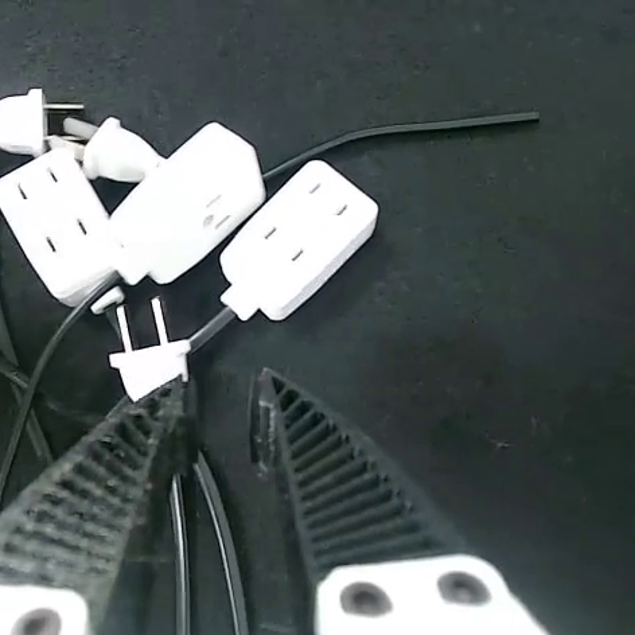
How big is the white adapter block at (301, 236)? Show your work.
Actual size ≈ 5.6 cm
Opposite edges: (231, 307), (353, 185)
Size in the image = sqrt((353 - 231)^2 + (307 - 185)^2) = 173 px
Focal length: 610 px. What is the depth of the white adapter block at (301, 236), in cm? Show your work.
Depth = focal length * actual size / size in the image = 610 * 5.6 / 173 = 19.7 cm
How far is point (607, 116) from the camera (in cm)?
21.2
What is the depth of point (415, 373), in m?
0.198
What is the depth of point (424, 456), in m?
0.191
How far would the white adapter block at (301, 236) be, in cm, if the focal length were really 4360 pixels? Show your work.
Depth = focal length * actual size / size in the image = 4360 * 5.6 / 173 = 141.1 cm
